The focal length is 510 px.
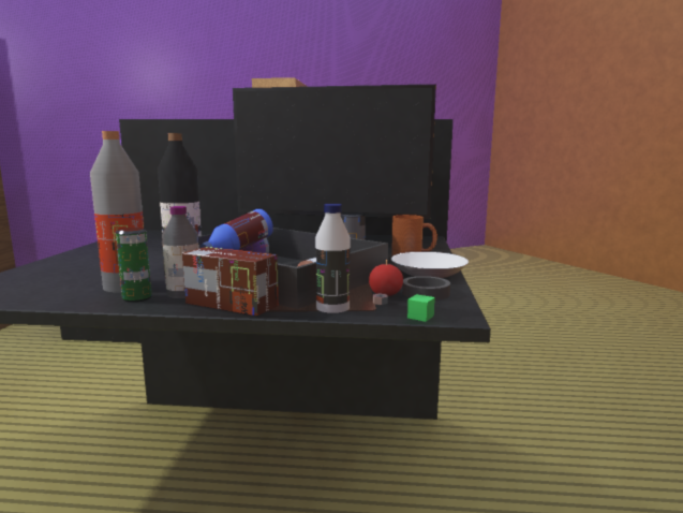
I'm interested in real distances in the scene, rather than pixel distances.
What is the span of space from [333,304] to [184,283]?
0.913 feet

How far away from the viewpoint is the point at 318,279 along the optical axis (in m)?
0.891

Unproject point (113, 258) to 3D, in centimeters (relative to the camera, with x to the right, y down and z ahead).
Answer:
(-44.8, 0.3, 100.7)

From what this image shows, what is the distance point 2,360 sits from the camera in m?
2.305

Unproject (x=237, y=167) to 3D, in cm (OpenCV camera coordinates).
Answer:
(-29.4, -25.0, 145.9)

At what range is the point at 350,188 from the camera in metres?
1.397

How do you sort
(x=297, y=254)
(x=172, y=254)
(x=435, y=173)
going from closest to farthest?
(x=172, y=254) → (x=297, y=254) → (x=435, y=173)

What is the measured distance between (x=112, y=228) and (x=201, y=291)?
236 millimetres

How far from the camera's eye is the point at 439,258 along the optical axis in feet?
4.029

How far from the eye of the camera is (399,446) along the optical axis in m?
1.636

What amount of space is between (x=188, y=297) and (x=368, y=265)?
369mm

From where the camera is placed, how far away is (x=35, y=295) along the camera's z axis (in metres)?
0.999

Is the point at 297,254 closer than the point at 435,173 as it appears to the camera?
Yes

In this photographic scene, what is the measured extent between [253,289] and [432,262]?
0.516m

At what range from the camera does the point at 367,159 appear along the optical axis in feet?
4.498

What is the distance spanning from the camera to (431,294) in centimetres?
96.9

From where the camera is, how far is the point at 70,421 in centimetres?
179.2

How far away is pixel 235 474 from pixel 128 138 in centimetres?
112.3

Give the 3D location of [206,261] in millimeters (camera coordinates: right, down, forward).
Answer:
(-237, 9, 901)

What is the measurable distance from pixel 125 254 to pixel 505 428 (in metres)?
1.389

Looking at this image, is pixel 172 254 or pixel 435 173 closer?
pixel 172 254

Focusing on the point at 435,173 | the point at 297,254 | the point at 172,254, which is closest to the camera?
the point at 172,254
